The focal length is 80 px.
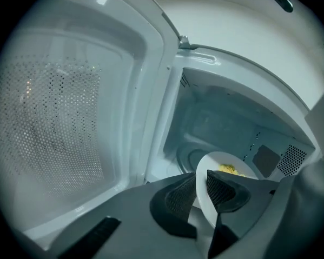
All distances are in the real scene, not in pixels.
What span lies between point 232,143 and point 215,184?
1.085 feet

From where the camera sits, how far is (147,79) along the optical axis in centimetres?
6.8

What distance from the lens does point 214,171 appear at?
0.087 metres

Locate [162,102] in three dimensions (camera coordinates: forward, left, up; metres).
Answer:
(0.101, -0.001, 0.035)

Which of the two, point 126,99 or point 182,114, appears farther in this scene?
point 182,114

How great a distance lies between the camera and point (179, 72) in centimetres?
9.2

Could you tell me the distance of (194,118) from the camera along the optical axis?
34.7 centimetres

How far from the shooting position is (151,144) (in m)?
0.121

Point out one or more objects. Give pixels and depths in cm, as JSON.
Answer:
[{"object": "food", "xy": [228, 168], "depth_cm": 11.5}]

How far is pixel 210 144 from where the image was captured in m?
0.340

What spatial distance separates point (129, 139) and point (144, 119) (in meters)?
0.026

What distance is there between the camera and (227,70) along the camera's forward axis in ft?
0.215

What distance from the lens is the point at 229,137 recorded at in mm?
292

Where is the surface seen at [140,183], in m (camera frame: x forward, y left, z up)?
(0.140, 0.044, -0.105)

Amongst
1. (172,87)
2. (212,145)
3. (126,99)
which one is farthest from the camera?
(212,145)

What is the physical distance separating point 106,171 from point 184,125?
316 millimetres

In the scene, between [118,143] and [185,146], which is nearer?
[118,143]

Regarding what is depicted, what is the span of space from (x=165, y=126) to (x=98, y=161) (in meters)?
0.094
